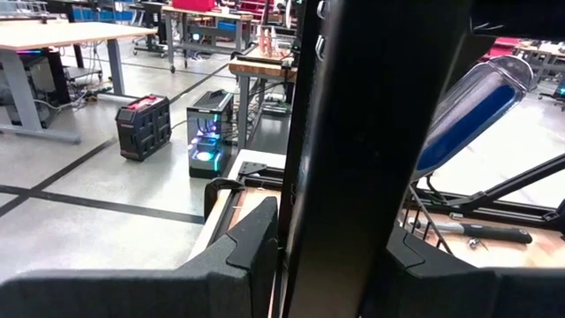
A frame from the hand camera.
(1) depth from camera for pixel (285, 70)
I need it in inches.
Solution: 64.9 inches.
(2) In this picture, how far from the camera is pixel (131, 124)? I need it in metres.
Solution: 1.892 metres.
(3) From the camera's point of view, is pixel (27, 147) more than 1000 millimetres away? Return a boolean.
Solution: True
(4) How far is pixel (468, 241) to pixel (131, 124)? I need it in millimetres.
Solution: 1959 millimetres.
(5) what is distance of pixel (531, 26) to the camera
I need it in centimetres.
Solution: 6.0 centimetres.
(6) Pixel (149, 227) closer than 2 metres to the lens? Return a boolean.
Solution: True
